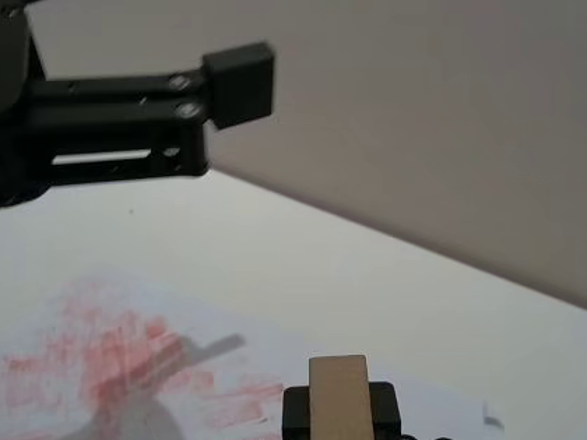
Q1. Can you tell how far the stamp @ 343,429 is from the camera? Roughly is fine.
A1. 6 in

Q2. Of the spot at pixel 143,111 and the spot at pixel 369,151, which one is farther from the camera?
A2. the spot at pixel 369,151

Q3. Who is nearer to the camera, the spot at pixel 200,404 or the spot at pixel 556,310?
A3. the spot at pixel 200,404

